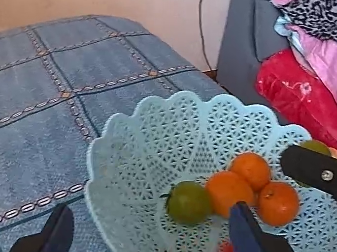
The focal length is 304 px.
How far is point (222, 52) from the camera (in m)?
1.665
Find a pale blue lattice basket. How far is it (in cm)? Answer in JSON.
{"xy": [154, 140], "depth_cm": 27.4}
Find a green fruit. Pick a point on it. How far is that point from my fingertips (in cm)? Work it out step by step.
Where the fingertips would meet: at (150, 208), depth ≈ 13.1 cm
Green fruit: at (187, 202), depth ≈ 21.6 cm
Forward = object depth - fingertip depth = 21.6 - 13.1 = 8.5 cm
Right of the fingertips ≈ 2.7 cm
Down from the fingertips ≈ 1.8 cm
Total distance = √(forward² + right² + down²) = √(8.5² + 2.7² + 1.8²) = 9.1 cm
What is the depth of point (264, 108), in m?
0.283
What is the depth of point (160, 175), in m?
0.265
